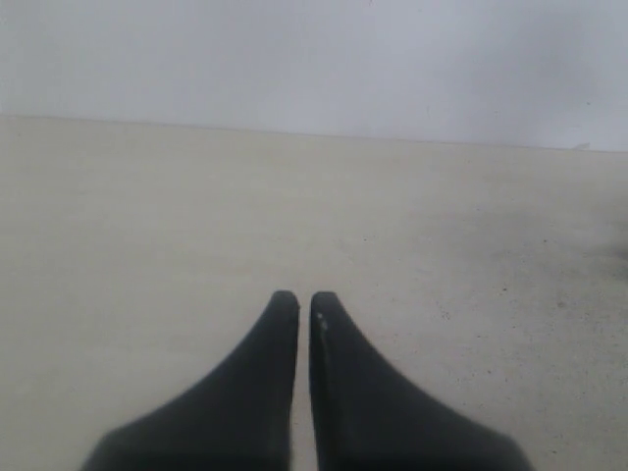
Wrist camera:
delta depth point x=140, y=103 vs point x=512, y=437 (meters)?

about 0.336 meters

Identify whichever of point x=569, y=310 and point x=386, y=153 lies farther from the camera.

point x=386, y=153

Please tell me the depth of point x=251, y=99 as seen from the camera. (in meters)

about 0.636 meters

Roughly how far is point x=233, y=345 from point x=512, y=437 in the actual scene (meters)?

about 0.193 meters

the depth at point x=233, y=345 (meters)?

about 0.352 meters

